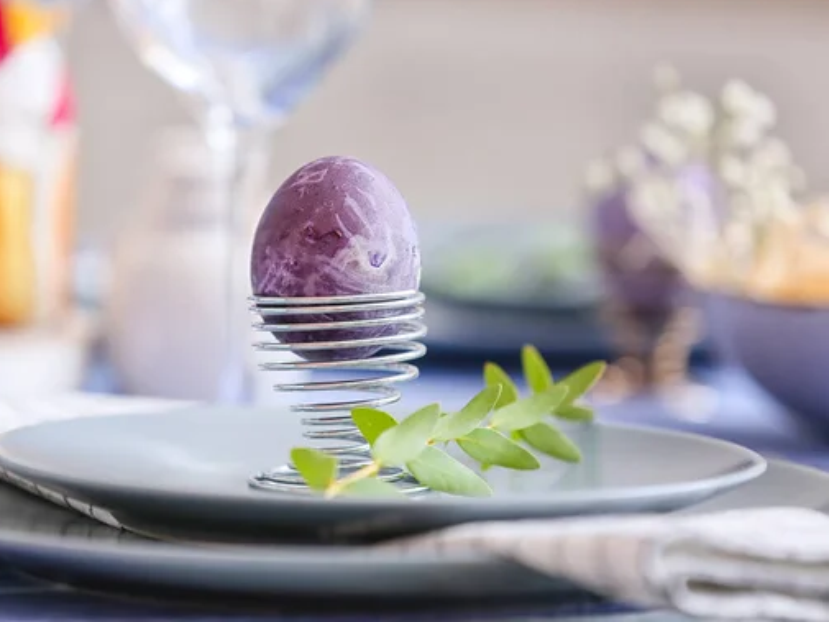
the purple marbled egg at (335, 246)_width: 5 cm.
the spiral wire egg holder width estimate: 4 cm.
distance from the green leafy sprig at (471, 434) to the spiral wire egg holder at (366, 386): 4 cm.
